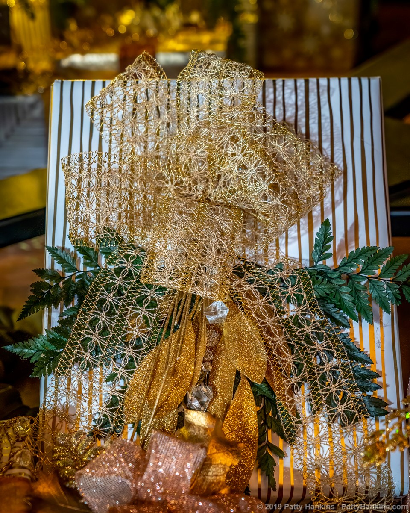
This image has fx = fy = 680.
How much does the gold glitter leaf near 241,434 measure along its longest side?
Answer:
9.5 centimetres.
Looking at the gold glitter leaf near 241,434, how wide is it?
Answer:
2.7 centimetres.
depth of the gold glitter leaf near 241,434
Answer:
56.5 centimetres.
